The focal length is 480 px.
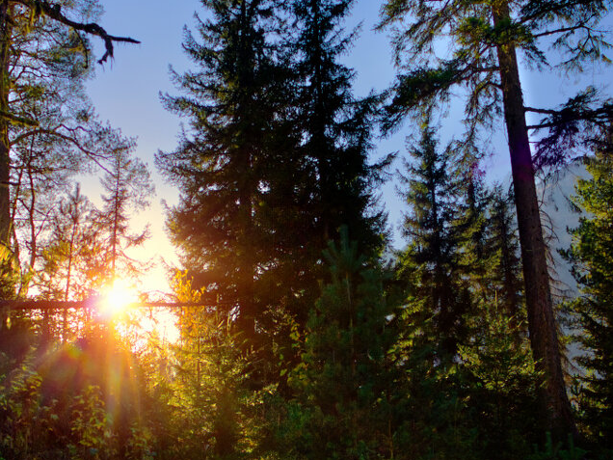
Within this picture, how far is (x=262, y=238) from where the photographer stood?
42.9ft

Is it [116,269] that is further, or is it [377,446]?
[116,269]

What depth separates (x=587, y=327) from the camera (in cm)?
894

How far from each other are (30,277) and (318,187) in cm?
924

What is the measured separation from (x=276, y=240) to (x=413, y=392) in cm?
688

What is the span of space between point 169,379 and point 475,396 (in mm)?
6119

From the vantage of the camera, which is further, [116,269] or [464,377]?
[464,377]

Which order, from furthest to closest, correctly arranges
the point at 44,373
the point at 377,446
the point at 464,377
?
the point at 464,377 > the point at 44,373 > the point at 377,446

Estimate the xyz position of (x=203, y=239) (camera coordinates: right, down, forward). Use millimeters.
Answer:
(-3127, 298, 14489)

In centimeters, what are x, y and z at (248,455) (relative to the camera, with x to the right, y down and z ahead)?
(-76, 292, 621)

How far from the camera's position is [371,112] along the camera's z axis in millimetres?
14609

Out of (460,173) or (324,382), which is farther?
(460,173)

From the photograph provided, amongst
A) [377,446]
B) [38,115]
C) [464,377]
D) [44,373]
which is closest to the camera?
[377,446]

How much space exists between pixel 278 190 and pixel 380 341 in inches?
290

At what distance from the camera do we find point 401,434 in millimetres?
6075

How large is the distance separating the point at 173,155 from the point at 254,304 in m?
5.72

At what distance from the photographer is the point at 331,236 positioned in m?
13.6

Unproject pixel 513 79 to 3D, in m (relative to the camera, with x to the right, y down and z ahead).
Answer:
(4.49, -3.27, 10.51)

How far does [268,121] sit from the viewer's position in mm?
14586

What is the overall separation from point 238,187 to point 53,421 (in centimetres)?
892

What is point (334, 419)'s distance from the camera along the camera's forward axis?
6179mm

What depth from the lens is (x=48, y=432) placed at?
6396 millimetres

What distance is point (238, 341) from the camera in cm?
1237
